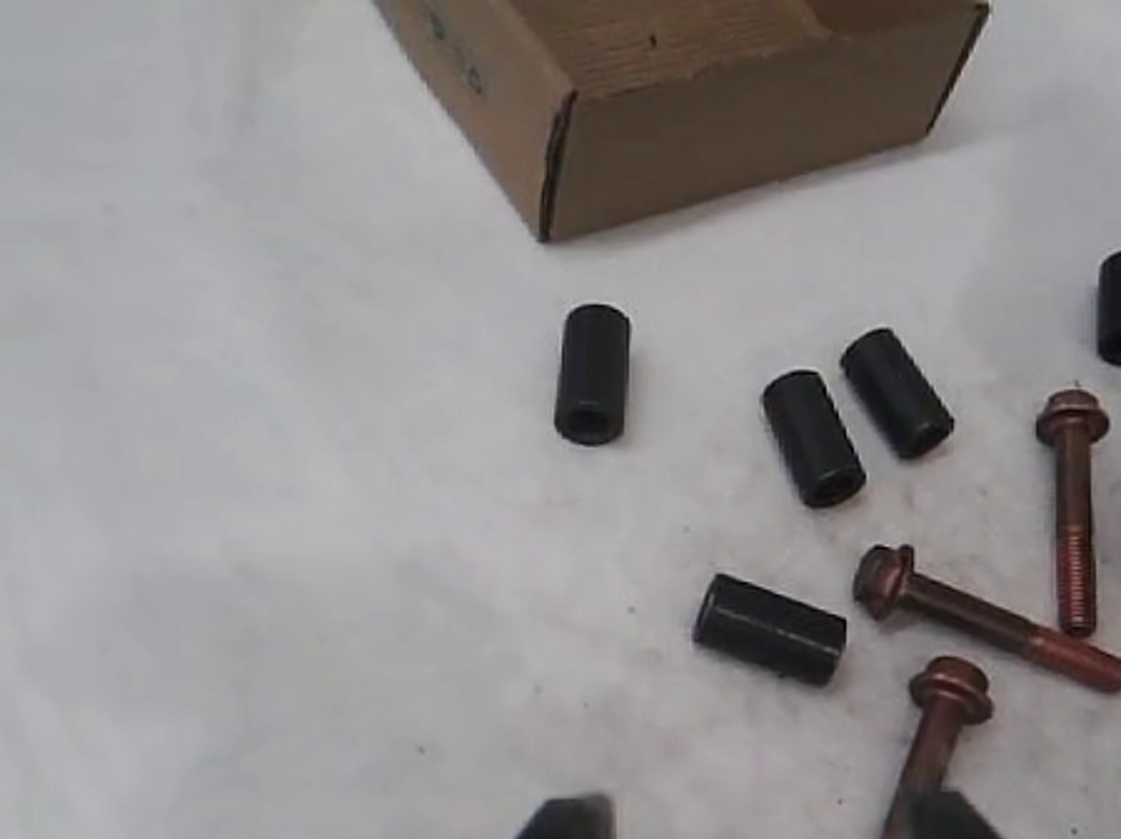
**Question:** I need the width of the sleeves near [810, 438].
**Answer:** 0.7in

**Question:** For this image, determine the depth of the box near [692, 101].
**Answer:** 13.1in

**Question:** Guess how far the sleeves near [810, 438] is from the lens.
**Answer:** 12.5in

**Question:** What's your best estimate of how long the sleeves near [810, 438] is?
**Answer:** 1.4in

**Question:** Tell me how far it is between the sleeves near [810, 438] and the box near [692, 101].
**Answer:** 3.9in

